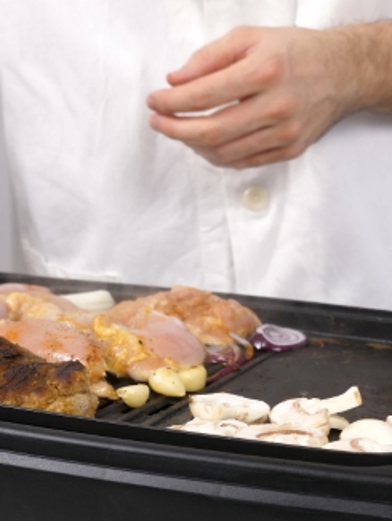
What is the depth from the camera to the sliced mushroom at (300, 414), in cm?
122.7
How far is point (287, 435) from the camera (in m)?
1.192
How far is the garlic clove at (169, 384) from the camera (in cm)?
127.3
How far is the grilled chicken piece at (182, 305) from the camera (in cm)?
136.5
